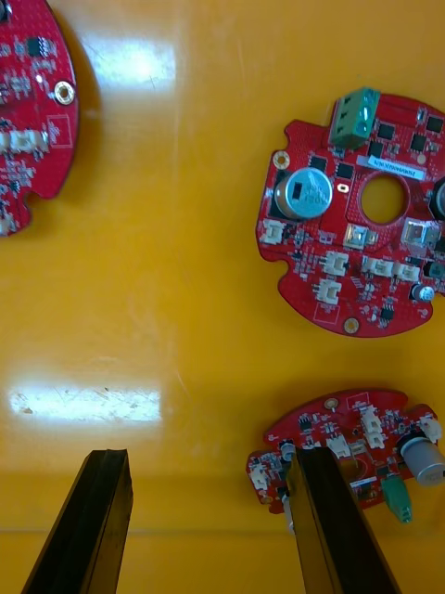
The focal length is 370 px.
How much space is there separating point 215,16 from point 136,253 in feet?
0.291

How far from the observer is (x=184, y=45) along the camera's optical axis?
0.411ft

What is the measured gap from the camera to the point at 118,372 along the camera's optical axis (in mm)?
165

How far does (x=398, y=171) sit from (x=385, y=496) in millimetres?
159

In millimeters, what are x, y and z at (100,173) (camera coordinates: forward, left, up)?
(137, 43, 43)

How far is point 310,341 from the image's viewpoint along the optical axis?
0.163 metres

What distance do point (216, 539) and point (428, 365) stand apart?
0.474 ft

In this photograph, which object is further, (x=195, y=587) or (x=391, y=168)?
(x=195, y=587)

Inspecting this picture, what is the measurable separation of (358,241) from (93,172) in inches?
4.09

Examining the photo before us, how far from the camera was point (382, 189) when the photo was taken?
0.458 feet

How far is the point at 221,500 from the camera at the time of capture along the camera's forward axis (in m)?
0.191

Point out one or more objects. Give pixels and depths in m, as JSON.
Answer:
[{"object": "yellow plastic bin", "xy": [185, 277], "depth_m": 0.152}]

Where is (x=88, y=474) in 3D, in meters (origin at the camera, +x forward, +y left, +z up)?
(0.092, 0.032, -0.047)

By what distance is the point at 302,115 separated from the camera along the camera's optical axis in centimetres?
13.4

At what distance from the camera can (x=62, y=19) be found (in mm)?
122

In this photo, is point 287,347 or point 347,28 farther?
point 287,347

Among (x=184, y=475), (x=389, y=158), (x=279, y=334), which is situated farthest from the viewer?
(x=184, y=475)

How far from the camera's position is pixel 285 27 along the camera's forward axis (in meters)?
0.125
